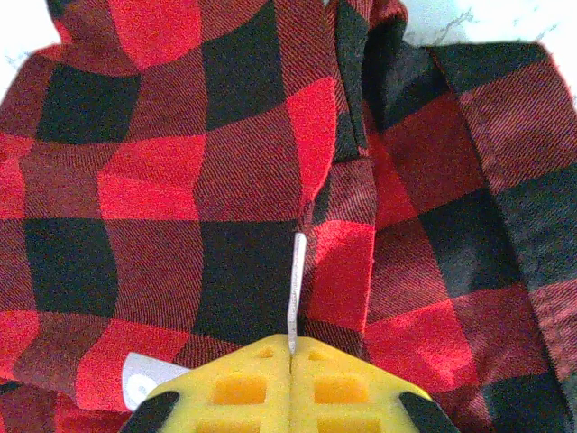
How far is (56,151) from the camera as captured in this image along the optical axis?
15.3cm

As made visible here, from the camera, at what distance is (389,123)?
0.146 m

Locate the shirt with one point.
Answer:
[179,179]

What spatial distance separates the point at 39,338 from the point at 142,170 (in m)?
0.082

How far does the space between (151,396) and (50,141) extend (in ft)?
0.453

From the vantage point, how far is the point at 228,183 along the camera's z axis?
0.418ft

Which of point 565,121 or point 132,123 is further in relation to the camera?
point 132,123

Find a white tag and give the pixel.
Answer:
(293, 288)

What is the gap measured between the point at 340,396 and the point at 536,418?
0.122 m

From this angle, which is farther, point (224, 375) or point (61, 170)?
point (61, 170)

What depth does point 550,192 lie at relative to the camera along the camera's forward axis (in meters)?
0.123

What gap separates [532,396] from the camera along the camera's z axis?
0.464 ft

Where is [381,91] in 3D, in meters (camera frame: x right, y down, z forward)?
(0.037, -0.051, 0.140)

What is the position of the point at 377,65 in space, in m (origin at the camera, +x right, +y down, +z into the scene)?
(0.035, -0.060, 0.139)

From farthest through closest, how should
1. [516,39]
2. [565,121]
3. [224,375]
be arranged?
1. [516,39]
2. [565,121]
3. [224,375]

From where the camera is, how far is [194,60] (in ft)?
0.472

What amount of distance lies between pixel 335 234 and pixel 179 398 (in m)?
0.070

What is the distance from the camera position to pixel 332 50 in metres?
0.109

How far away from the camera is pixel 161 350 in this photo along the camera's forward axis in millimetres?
127
